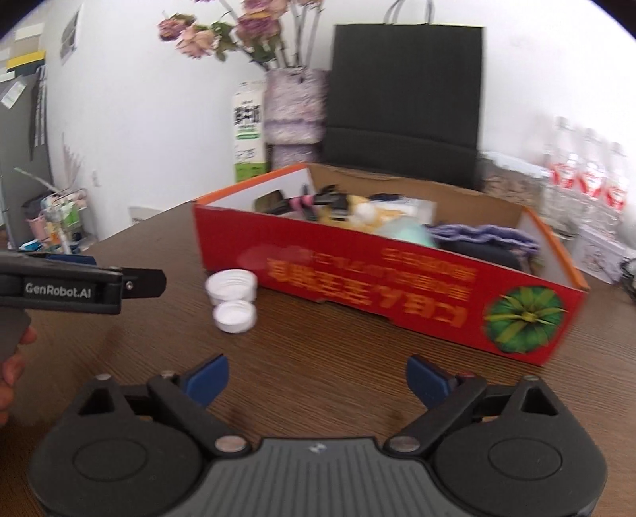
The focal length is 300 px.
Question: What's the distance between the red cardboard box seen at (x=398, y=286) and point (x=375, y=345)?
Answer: roughly 44 mm

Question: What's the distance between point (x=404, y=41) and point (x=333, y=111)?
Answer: roughly 172 mm

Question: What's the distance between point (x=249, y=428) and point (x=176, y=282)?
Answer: roughly 177 mm

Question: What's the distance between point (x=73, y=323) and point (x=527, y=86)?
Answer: roughly 714 mm

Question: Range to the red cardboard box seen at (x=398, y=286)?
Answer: roughly 195 mm

